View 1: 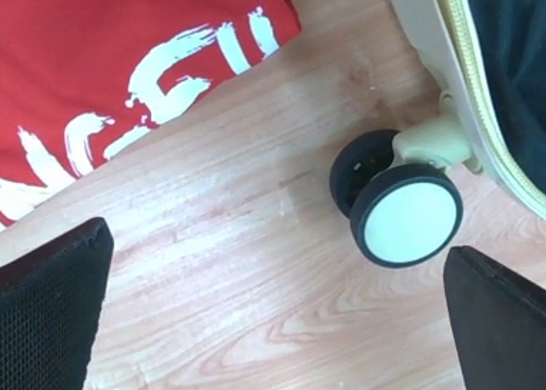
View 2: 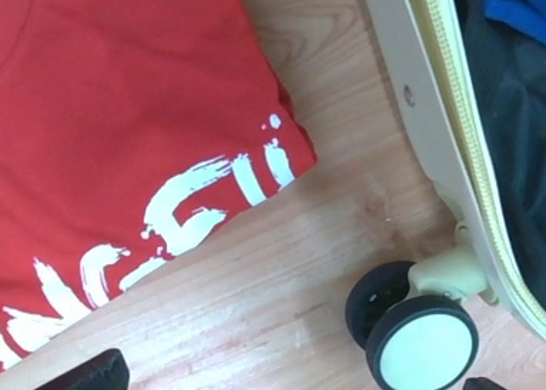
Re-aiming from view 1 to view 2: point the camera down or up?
up
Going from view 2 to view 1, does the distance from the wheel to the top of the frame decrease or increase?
decrease
